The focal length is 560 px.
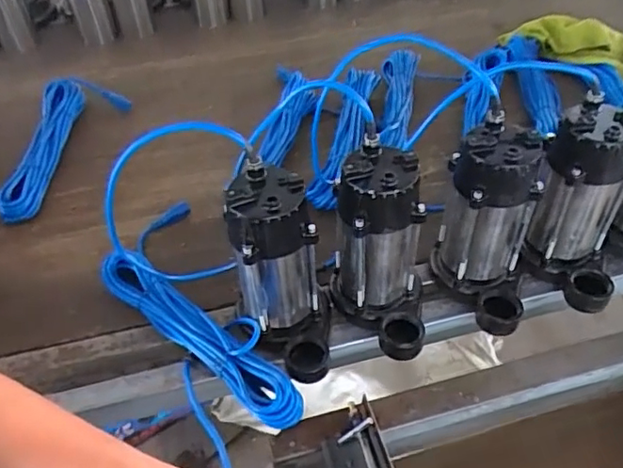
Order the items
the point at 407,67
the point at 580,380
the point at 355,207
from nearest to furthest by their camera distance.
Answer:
the point at 355,207 → the point at 580,380 → the point at 407,67

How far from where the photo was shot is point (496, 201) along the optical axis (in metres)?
0.66

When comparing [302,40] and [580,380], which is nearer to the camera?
[580,380]

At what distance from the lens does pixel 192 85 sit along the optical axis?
1285mm

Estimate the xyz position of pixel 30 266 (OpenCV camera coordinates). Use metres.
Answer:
(-0.457, 0.054, 0.897)

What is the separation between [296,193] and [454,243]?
10.84 inches

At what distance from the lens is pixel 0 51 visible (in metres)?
1.48

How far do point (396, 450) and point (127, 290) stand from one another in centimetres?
41.7

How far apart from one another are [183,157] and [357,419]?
634 millimetres

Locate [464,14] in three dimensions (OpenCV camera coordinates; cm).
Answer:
(39.9, -57.2, 146.0)

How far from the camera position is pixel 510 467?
778 millimetres

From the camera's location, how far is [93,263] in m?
0.88

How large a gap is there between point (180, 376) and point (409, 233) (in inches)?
13.41

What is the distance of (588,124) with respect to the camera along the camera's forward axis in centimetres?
65.8

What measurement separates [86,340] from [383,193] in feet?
1.51

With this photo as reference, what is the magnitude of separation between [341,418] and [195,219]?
0.42m

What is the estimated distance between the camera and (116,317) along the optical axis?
827 millimetres

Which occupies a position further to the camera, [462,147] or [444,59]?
[444,59]

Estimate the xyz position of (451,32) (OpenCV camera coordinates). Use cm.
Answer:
(37.2, -53.6, 149.0)

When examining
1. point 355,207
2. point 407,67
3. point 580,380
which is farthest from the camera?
point 407,67

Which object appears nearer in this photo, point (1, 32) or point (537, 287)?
point (537, 287)

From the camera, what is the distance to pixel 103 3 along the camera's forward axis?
54.74 inches

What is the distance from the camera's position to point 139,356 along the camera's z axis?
2.479ft
